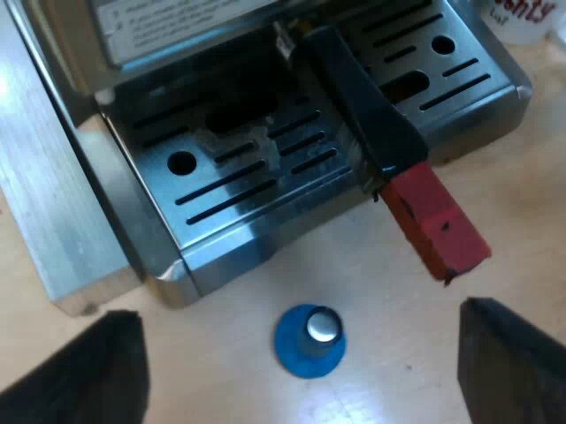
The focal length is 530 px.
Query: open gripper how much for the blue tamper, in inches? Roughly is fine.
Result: 2 inches
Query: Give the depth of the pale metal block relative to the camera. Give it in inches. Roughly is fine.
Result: 13 inches
